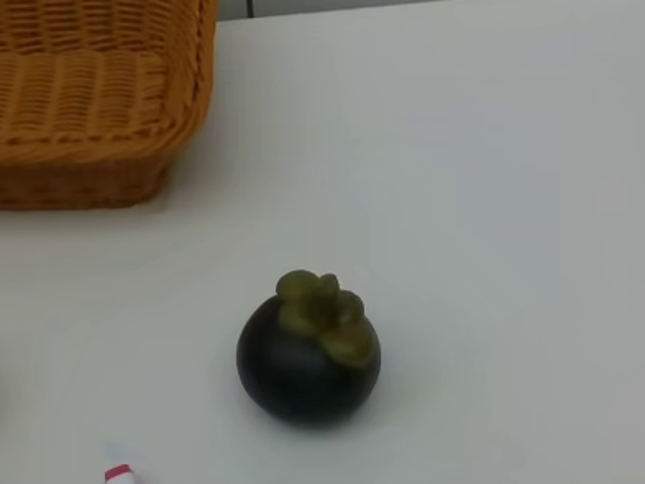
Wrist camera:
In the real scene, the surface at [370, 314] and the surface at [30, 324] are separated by 16.7 cm, point to point.
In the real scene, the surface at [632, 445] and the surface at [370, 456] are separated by 11.0 cm, point to point.
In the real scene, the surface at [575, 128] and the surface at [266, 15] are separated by 22.5 cm, point to point.
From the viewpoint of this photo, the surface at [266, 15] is 68.0 cm away.
